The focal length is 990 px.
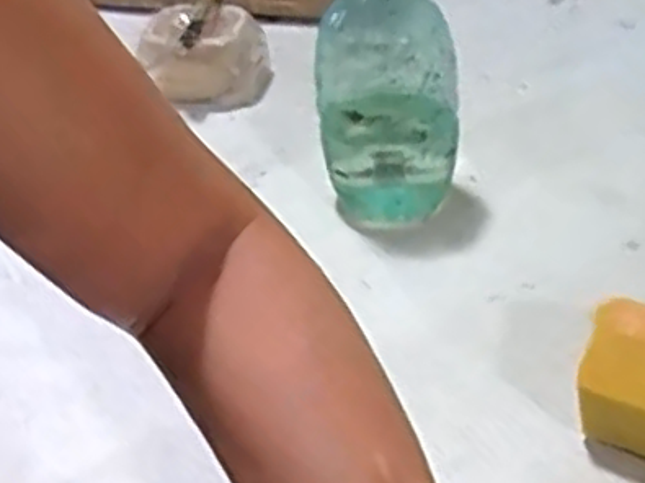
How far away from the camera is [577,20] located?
852 mm

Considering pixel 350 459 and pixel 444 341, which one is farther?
pixel 444 341

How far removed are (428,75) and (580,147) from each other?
0.480 ft

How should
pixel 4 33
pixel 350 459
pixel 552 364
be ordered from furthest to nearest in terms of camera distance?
pixel 552 364 > pixel 350 459 > pixel 4 33

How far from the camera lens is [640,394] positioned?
1.573ft

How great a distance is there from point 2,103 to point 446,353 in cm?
37.0

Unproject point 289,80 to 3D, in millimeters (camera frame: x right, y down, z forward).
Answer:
(-30, -149, 912)

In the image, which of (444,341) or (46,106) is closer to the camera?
(46,106)

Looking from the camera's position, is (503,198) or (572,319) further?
(503,198)

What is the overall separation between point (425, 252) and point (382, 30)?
151 mm

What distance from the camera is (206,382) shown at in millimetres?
358

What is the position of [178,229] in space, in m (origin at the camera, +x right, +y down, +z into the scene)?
(-0.051, -0.004, 0.352)

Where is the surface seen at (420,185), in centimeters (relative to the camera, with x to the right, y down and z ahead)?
(6.7, -3.9, 67.4)

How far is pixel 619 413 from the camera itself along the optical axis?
493mm

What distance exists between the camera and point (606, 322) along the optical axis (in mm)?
508

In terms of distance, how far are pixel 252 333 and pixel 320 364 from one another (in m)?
0.027

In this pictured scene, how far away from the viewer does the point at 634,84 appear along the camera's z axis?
78.8cm

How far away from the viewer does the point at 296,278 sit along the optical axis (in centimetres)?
37.3

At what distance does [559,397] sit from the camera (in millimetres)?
549

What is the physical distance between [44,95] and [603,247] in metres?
0.440

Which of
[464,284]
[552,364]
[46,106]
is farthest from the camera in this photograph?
[464,284]

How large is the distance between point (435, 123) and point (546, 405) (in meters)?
0.192

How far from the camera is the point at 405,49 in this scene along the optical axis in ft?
1.997
